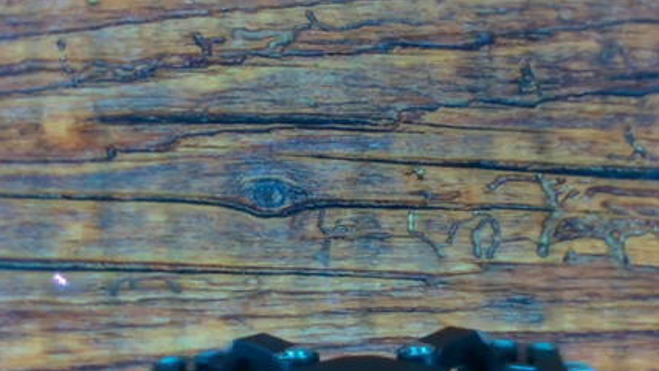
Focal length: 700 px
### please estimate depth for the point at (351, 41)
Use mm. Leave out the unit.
448

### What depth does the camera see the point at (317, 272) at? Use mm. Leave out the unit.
459

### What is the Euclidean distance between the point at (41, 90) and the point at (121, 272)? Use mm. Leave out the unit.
127

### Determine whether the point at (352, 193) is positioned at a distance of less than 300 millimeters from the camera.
No.

